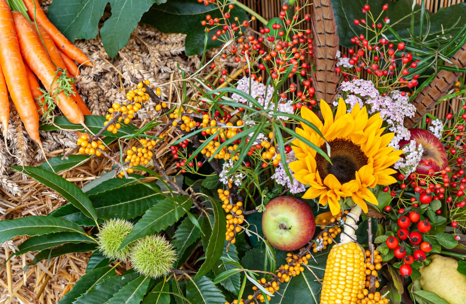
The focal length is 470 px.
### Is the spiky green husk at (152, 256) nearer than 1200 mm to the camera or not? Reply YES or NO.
YES

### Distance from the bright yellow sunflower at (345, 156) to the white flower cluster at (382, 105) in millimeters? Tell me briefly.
My estimate is 77 mm.

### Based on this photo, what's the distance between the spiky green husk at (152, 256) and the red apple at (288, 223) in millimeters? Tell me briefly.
Around 170 mm.

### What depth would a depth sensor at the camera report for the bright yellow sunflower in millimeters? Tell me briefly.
About 572 mm from the camera.

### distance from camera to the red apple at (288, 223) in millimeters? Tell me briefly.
I'd estimate 581 mm.

